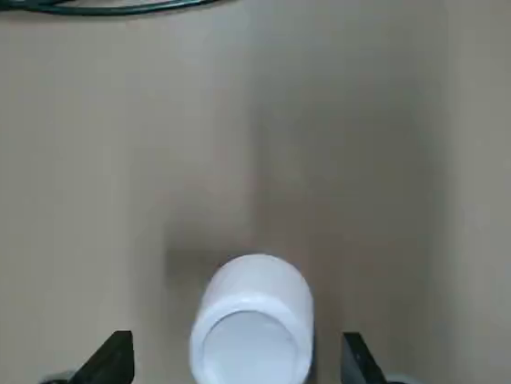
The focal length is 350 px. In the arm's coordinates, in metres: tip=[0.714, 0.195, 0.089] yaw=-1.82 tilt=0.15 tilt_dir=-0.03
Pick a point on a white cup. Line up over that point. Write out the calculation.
White cup: at (251, 339)
Spot straight below the gripper: (240, 337)
Error right in the picture ~ 0.005 m
Error up in the picture ~ -0.001 m
Picture right, in the arm's axes = (cos(yaw), sin(yaw)) = (cos(-1.82), sin(-1.82)) = (-0.247, -0.969)
Picture up, in the arm's axes = (-sin(yaw), cos(yaw)) = (0.969, -0.247)
Move = error right * picture right + error up * picture up = 0.005 * (-0.247, -0.969) + (-0.001) * (0.969, -0.247) = (-0.002, -0.005) m
Target = tip + move = (0.714, 0.195) + (-0.002, -0.005) = (0.712, 0.190) m
Distance to move = sqrt((-0.002)**2 + (-0.005)**2) = 0.005 m
Lined up before the move (within 0.02 m)? 0.005 < 0.02, so yes
